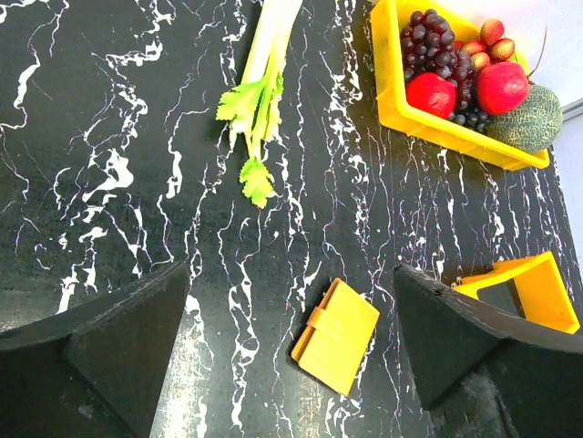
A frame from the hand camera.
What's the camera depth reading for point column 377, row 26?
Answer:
~55.7 centimeters
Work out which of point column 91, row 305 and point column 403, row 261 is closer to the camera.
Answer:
point column 91, row 305
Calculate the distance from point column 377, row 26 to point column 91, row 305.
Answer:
~59.9 centimeters
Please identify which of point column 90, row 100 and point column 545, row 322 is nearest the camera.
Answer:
point column 90, row 100
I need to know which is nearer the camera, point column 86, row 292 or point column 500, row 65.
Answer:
point column 86, row 292
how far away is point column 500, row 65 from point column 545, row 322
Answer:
~41.4 centimeters
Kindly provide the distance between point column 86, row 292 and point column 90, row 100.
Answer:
~18.4 centimeters
